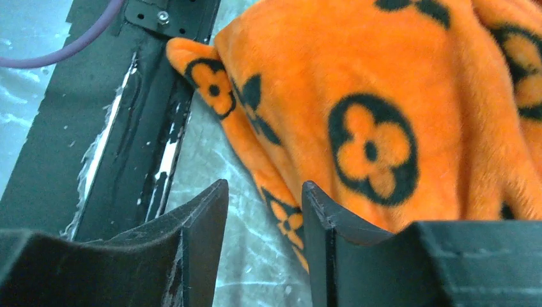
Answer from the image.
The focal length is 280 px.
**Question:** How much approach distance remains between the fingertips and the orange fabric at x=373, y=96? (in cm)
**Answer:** 3.8

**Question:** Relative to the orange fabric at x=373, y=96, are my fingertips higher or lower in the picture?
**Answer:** lower

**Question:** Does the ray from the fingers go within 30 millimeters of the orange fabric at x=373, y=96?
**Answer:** no

